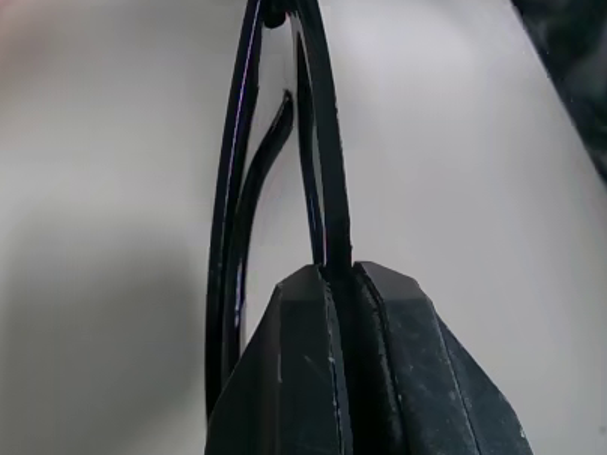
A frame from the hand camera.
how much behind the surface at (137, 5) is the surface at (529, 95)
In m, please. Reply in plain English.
I'd say 0.048 meters.
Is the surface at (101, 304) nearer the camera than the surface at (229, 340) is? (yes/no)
No.
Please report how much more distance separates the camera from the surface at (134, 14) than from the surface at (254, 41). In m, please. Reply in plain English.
Approximately 0.101 meters.
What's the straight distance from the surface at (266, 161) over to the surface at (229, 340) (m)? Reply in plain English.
Around 0.036 meters, point to point.
